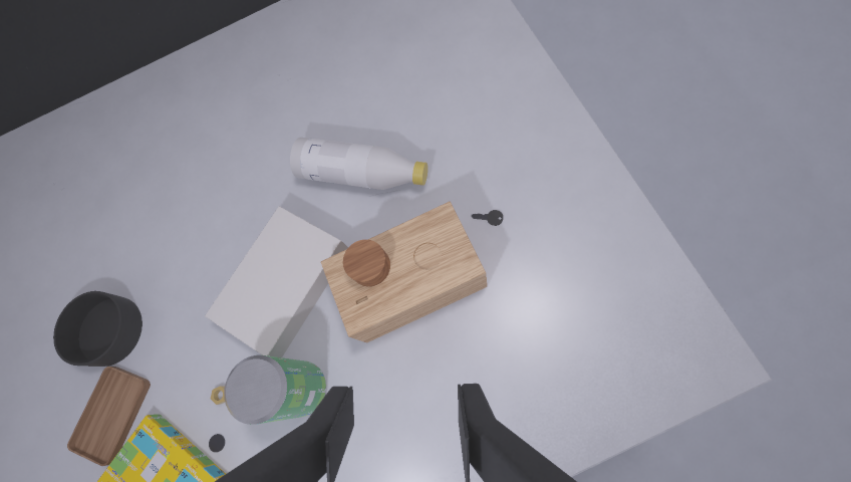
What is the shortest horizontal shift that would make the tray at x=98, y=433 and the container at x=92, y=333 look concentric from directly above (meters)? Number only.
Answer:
0.110
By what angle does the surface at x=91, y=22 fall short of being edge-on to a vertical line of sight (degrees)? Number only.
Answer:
0
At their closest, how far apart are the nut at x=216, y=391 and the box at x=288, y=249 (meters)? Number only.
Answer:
0.063
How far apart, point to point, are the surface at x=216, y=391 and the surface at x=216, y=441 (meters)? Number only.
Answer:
0.059
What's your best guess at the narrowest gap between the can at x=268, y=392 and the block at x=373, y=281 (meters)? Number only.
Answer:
0.064
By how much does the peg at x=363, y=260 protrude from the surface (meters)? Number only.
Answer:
0.027
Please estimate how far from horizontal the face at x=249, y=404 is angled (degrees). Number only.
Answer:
0
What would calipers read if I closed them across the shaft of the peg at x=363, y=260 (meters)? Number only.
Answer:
0.047
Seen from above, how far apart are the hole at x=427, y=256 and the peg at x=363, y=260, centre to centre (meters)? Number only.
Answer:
0.066
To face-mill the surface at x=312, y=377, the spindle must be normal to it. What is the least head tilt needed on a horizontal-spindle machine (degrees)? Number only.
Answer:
0
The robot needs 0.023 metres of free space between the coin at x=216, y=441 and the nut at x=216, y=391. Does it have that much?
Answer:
Yes.
